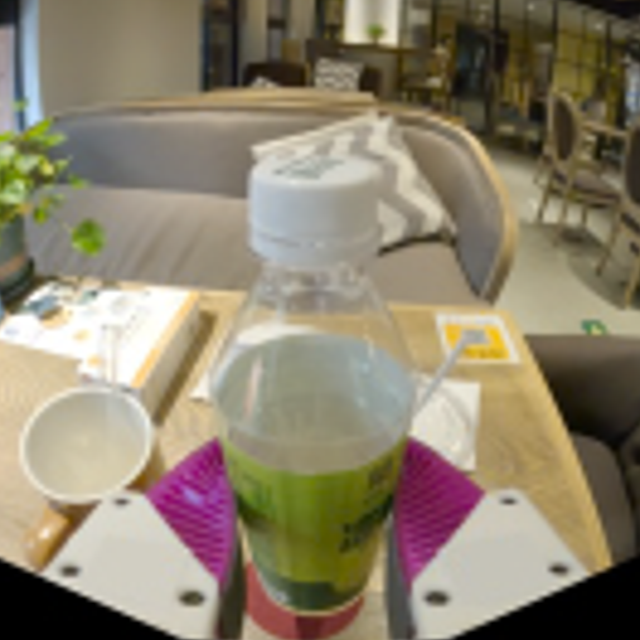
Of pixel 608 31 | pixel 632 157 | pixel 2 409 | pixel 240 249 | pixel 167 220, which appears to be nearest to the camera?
pixel 2 409

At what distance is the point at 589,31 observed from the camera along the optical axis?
4216 mm

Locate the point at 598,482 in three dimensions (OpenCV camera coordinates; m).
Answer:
(0.491, 0.307, 0.588)

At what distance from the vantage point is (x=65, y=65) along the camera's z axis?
4.852 ft

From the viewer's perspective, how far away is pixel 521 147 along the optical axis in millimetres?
4943

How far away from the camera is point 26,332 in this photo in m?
0.468

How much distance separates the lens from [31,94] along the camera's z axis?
137.5cm

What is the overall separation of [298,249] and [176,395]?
0.381 m

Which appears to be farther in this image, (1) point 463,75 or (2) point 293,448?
(1) point 463,75

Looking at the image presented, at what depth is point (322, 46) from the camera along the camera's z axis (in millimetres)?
3947

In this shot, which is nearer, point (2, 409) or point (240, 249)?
point (2, 409)

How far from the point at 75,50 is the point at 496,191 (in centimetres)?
200.9

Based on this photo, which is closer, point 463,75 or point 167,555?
point 167,555

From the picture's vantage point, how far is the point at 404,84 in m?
4.482

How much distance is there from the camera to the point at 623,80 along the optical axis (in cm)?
447.5

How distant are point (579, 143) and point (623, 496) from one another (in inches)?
90.46

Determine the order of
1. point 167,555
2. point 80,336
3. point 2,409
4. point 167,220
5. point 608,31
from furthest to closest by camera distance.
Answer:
point 608,31
point 167,220
point 80,336
point 2,409
point 167,555

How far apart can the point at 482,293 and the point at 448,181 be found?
1.304 feet

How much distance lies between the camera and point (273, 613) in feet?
0.783

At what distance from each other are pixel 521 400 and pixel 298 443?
0.418m

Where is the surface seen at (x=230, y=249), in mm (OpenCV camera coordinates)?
(-245, -189, 1129)

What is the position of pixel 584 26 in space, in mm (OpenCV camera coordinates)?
(4044, -4229, 4199)

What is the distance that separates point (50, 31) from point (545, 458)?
2238mm
